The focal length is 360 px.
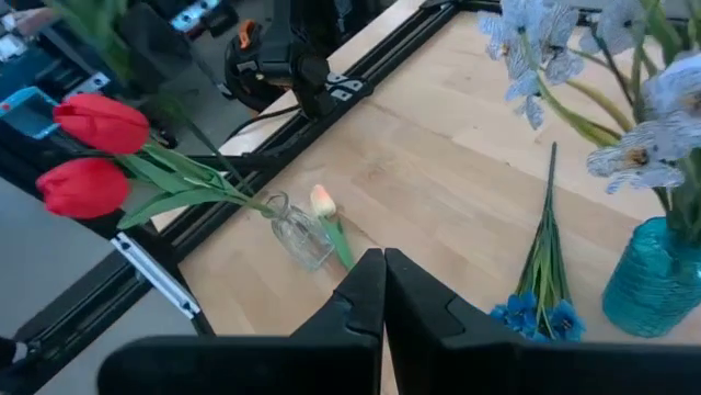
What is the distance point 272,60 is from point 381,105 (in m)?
0.200

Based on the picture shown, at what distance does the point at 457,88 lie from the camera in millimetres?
580

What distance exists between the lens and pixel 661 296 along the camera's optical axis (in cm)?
24.9

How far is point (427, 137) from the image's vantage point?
0.538 metres

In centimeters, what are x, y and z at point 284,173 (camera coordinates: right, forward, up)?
(-11.7, 60.1, 4.2)

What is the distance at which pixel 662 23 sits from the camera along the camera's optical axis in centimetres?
16.3

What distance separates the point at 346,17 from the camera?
213.4 cm

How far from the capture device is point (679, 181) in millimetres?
137

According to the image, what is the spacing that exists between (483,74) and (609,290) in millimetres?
393

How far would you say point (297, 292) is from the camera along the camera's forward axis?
45.4 centimetres

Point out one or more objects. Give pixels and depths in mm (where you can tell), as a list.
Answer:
- cream tulip (323, 202): 514 mm
- small clear glass vase (292, 238)

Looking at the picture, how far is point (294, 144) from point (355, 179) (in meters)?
0.139

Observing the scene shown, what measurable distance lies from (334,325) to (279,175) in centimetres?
55.9

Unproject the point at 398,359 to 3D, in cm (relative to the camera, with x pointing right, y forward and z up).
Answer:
(1.1, 8.4, -3.8)

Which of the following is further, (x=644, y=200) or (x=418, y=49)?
(x=418, y=49)

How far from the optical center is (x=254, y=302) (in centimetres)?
46.7

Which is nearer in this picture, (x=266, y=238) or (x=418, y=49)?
(x=266, y=238)

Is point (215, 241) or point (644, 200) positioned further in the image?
point (215, 241)
